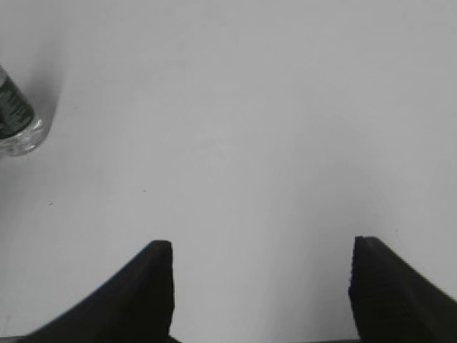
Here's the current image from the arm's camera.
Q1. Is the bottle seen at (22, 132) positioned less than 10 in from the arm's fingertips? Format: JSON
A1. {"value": false}

